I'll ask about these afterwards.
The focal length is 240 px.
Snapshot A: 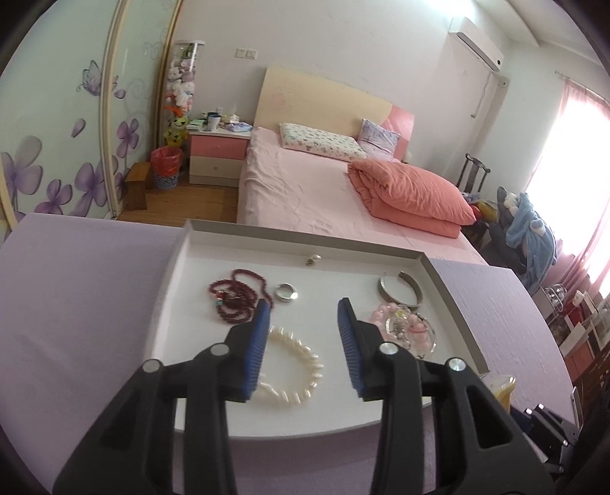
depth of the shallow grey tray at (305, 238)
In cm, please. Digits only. 27.7
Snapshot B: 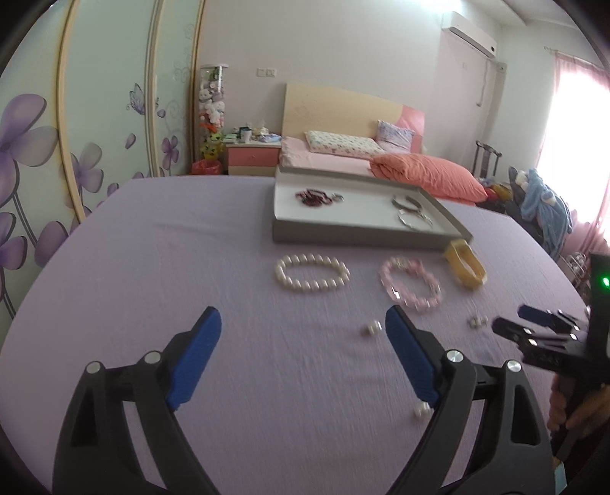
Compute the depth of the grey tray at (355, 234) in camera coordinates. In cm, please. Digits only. 29.6
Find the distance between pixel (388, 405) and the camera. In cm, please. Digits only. 14.7
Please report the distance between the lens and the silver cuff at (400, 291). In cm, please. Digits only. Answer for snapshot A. 28.8
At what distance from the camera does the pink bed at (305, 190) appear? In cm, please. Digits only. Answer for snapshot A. 112.6
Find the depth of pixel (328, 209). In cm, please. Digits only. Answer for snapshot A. 104.7
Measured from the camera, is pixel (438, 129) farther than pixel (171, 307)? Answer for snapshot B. yes
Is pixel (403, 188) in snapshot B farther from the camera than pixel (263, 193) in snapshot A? no
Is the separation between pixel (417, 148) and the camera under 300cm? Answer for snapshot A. yes
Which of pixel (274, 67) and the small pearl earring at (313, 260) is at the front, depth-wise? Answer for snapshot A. small pearl earring at (313, 260)
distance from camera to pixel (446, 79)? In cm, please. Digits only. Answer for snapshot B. 176.2
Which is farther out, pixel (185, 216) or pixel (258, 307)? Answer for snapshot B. pixel (185, 216)
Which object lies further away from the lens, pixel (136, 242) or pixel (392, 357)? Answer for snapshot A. pixel (136, 242)
